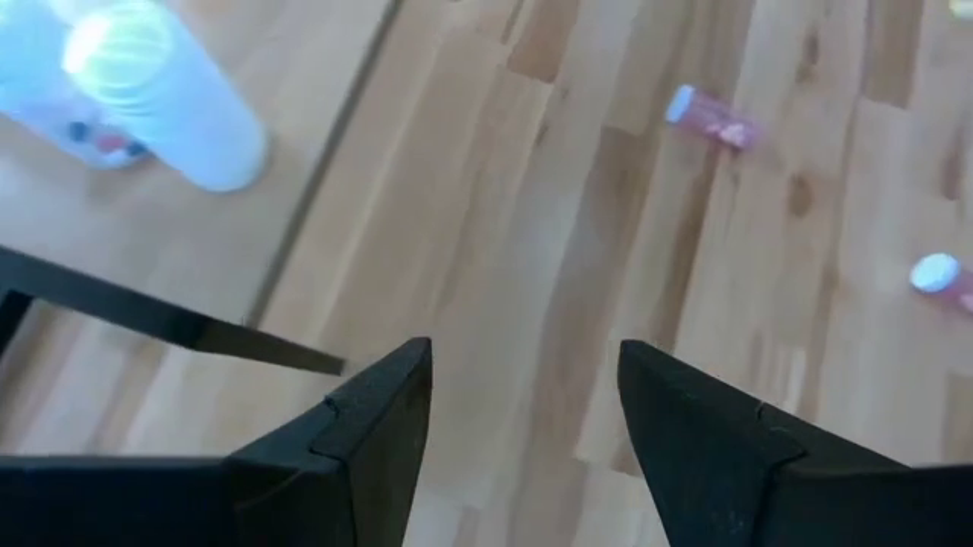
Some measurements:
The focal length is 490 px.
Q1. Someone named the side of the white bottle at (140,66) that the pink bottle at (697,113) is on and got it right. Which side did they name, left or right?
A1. right

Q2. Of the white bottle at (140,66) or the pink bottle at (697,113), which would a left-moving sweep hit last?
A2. the white bottle

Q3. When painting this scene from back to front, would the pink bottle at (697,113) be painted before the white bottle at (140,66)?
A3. yes

